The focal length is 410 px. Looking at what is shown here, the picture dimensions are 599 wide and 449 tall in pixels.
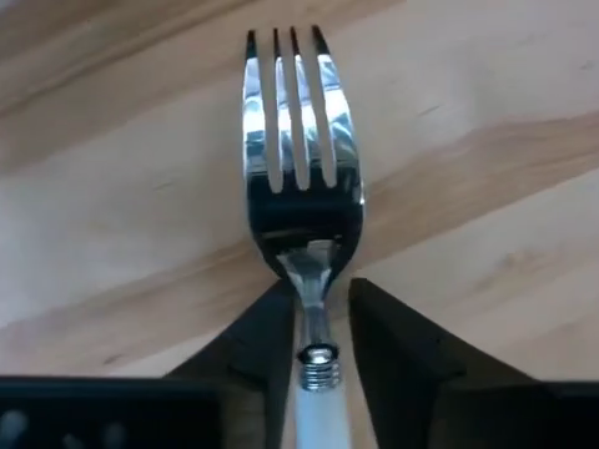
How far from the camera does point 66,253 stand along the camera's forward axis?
9.2 centimetres

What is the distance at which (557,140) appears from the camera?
9.8 cm

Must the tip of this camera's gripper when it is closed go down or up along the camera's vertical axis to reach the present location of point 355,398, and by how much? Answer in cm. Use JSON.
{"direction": "down", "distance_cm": 2.9}

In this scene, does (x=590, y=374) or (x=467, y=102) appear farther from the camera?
(x=590, y=374)

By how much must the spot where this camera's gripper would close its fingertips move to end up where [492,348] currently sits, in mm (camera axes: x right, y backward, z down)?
(46, -4, 15)

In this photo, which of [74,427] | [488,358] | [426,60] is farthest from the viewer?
[426,60]

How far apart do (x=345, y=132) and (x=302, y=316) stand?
44 mm

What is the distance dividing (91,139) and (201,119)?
0.94 inches

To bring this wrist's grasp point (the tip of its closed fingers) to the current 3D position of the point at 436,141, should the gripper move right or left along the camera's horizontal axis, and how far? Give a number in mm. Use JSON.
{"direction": "right", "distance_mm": 24}

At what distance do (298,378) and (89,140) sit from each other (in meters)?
0.070

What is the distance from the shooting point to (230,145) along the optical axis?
0.288 feet

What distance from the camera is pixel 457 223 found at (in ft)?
0.333

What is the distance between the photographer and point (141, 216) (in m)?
0.092

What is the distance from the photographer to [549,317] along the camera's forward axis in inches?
4.44

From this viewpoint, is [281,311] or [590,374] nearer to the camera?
[281,311]

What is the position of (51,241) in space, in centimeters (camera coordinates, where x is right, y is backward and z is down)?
(-5.7, -9.1, 0.4)

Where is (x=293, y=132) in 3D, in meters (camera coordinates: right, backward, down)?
(-0.001, -0.082, -0.019)

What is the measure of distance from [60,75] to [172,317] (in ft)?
0.195

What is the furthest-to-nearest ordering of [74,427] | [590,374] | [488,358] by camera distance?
1. [590,374]
2. [488,358]
3. [74,427]

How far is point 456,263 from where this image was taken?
105 millimetres

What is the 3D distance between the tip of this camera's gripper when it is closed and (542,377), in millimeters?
69

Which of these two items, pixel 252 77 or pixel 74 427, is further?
pixel 252 77

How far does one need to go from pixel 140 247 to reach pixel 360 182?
53 mm

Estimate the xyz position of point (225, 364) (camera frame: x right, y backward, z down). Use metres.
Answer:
(-0.011, -0.060, 0.021)

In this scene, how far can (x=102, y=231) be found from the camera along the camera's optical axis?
0.092 metres

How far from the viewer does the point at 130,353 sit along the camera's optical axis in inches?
3.98

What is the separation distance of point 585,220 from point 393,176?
54 mm
